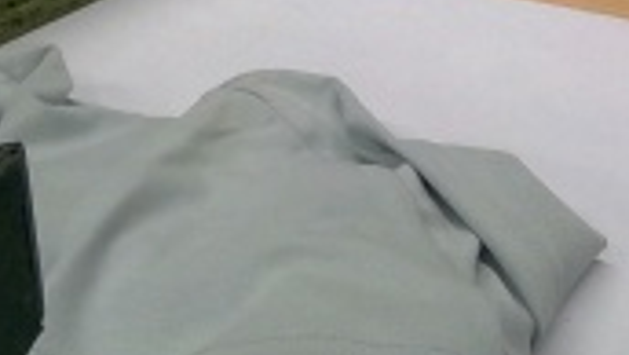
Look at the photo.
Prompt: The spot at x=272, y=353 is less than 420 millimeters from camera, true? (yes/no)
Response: yes

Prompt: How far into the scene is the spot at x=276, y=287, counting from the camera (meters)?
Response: 0.196 meters

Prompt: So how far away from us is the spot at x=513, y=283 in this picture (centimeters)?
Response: 24.0 centimeters

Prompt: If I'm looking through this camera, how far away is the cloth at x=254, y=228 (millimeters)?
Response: 224 millimeters

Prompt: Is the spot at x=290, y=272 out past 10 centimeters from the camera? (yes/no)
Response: yes

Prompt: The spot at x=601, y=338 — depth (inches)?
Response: 9.7 inches

